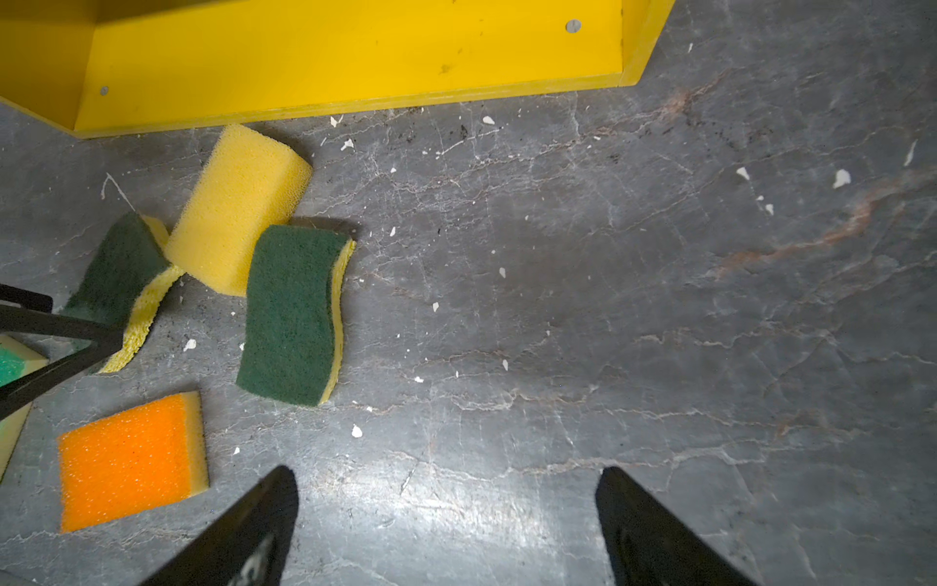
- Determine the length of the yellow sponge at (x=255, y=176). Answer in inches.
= 4.4
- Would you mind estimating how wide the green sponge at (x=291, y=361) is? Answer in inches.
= 2.6
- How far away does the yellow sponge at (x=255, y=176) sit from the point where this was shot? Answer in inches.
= 9.7
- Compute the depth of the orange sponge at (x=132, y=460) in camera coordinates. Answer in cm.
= 24.0
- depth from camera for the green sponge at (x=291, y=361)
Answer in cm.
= 21.8
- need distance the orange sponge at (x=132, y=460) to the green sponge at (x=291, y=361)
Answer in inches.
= 5.8
